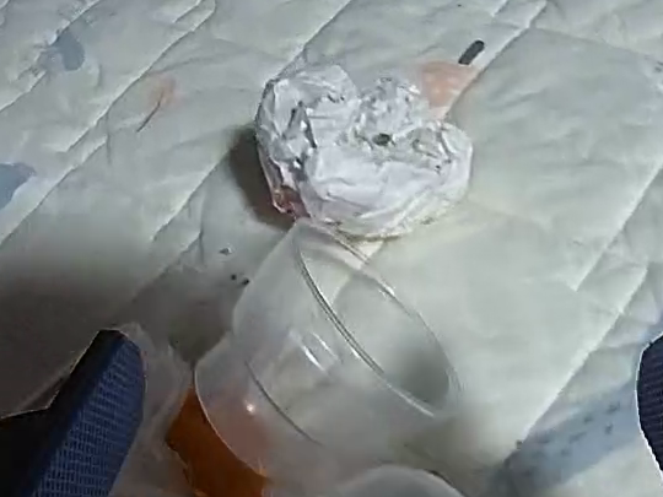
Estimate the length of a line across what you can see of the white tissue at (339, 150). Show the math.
Physical size ≈ 6.6 cm
Opposite edges: (256, 134), (469, 175)
Size in pixels = √((469 − 256)² + (175 − 134)²) = 217 px
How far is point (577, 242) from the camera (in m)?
0.23
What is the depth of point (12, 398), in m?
0.24
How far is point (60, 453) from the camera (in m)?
0.08
